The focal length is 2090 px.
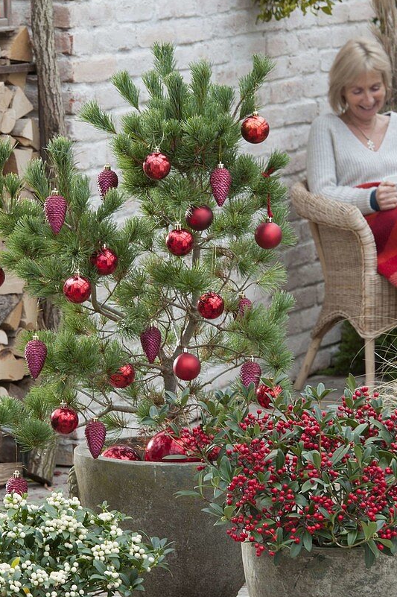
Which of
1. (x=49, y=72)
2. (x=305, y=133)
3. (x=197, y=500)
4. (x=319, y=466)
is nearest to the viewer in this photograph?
(x=319, y=466)

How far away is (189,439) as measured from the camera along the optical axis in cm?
405

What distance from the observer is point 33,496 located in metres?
6.67

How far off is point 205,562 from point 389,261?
139 inches

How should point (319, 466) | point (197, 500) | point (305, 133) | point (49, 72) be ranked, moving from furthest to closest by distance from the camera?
point (305, 133), point (49, 72), point (197, 500), point (319, 466)

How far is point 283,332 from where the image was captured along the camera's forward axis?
4.73 meters

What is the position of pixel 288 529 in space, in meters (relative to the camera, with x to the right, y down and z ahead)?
(0.16, 0.42, 3.78)

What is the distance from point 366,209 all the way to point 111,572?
4.39 m

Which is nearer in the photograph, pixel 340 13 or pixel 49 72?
pixel 49 72

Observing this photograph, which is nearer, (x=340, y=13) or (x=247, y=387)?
(x=247, y=387)

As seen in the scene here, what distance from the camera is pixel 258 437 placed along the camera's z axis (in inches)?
153

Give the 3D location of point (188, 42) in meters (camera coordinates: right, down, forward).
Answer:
(-0.04, -0.94, 7.71)

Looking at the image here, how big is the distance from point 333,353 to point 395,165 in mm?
1622

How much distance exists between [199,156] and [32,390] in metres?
0.65

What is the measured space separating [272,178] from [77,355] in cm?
69

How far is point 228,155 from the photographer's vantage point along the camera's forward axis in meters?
4.71

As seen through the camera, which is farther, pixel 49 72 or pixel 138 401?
pixel 49 72

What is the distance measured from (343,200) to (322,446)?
13.9 ft

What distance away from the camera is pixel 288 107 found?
346 inches

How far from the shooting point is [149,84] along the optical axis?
15.5 feet

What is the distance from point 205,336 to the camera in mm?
5095

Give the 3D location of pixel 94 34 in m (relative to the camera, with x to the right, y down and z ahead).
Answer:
(-0.34, -0.87, 6.89)

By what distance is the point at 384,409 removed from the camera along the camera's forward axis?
4.12 m
